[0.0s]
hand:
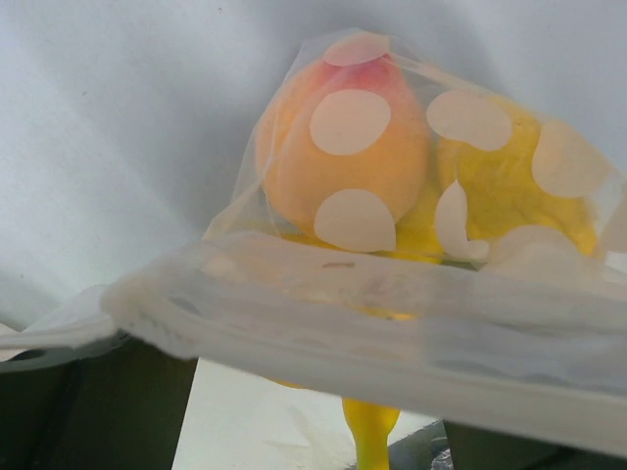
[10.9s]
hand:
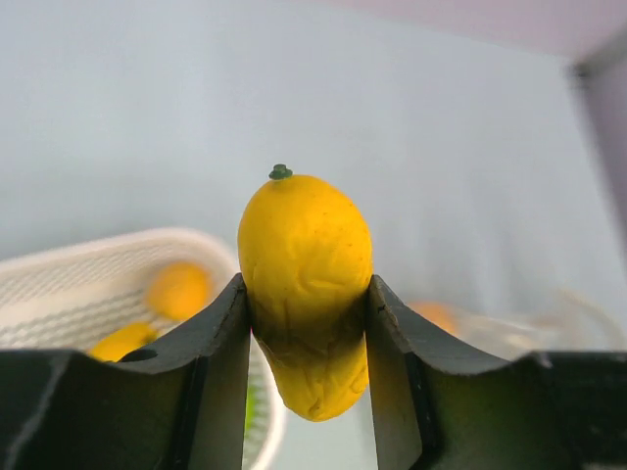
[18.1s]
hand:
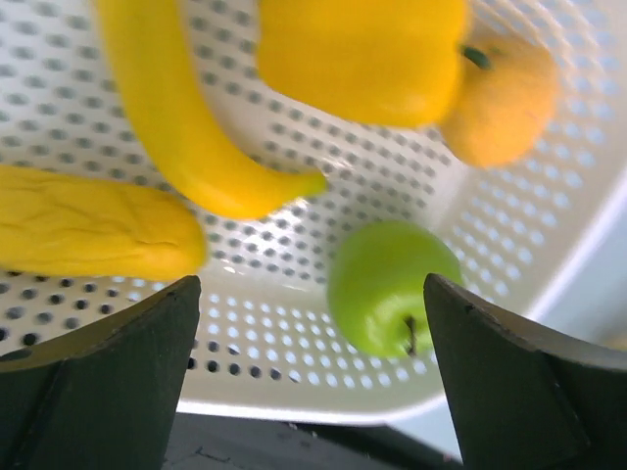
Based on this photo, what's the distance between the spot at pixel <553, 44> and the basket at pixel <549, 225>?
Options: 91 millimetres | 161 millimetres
91 millimetres
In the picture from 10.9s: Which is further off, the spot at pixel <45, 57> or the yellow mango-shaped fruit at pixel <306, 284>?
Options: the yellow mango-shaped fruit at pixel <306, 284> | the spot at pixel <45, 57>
the spot at pixel <45, 57>
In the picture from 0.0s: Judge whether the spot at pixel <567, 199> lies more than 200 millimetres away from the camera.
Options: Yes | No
No
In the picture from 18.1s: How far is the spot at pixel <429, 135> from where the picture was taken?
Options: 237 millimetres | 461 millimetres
237 millimetres
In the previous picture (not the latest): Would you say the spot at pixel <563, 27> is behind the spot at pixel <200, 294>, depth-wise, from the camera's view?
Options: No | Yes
Yes
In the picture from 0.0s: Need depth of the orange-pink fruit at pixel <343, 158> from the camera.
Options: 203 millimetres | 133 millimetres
133 millimetres
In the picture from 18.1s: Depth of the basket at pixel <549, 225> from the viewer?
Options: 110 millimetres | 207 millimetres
207 millimetres
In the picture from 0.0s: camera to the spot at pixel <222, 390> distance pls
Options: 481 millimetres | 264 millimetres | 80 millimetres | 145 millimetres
264 millimetres
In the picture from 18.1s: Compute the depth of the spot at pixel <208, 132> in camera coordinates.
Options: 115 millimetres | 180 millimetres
180 millimetres
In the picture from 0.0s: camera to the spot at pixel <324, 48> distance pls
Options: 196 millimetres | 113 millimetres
196 millimetres
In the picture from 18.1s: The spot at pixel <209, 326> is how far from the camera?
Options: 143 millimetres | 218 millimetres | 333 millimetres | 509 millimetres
218 millimetres
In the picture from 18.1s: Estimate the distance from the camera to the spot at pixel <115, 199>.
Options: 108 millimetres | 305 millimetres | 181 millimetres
181 millimetres
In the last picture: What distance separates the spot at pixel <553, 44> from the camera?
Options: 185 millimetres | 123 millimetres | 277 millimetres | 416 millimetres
185 millimetres
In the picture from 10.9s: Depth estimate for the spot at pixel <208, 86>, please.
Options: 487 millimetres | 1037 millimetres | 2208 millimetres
487 millimetres
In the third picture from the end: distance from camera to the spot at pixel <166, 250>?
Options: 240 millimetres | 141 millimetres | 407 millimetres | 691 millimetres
240 millimetres
